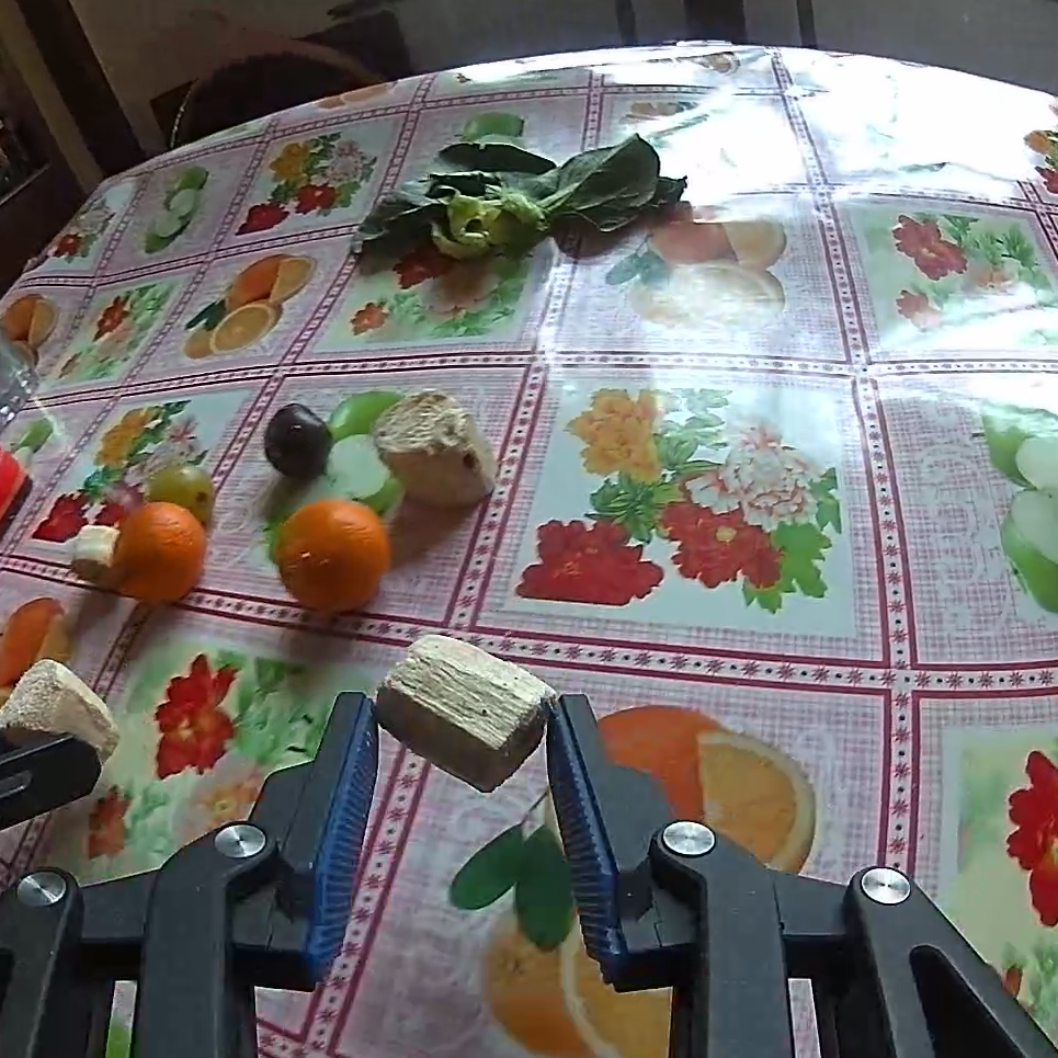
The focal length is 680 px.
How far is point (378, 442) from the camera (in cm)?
21.5
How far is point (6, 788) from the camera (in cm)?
13.6
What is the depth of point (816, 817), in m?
0.13
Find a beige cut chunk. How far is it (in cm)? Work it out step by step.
Position in the image: (461, 706)
Edges: (393, 667), (534, 748)
Apparent size = sqrt((534 - 393)**2 + (748 - 667)**2) = 163 px
Physical size ~ 2.8 cm
Distance = focal length * physical size / apparent size = 680 * 2.8 / 163 = 11.7 cm
